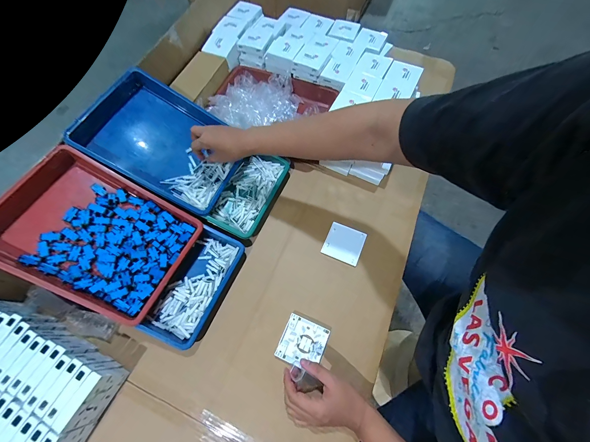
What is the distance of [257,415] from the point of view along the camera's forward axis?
1.538 ft

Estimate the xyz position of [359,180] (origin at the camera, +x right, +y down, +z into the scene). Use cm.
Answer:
(17.2, -10.9, 66.9)

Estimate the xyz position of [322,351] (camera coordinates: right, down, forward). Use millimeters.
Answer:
(55, 261, 503)

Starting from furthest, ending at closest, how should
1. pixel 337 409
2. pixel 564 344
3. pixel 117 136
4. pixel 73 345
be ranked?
pixel 117 136, pixel 73 345, pixel 337 409, pixel 564 344

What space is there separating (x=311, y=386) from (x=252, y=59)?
85.6 cm

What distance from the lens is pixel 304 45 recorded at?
0.721 metres

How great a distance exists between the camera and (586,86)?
17.4 centimetres

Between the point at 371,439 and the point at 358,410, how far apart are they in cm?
3.9

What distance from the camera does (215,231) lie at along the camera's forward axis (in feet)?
1.861

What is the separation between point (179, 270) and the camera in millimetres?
551

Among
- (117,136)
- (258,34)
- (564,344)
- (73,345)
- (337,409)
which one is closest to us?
(564,344)

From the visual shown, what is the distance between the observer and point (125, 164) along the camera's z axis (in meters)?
0.550

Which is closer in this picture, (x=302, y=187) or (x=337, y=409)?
(x=337, y=409)

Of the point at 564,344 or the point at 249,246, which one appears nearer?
the point at 564,344

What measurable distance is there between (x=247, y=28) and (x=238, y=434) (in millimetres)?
1042

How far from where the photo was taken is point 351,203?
64.6 cm

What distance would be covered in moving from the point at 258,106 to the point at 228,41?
22.3cm

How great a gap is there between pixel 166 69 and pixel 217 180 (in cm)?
37.5

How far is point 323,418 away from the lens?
0.410m

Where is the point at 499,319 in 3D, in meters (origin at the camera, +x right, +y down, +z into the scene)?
(0.206, 0.100, 0.253)

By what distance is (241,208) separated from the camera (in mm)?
619

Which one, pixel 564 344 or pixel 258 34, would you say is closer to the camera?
pixel 564 344

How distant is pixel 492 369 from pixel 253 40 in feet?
2.934
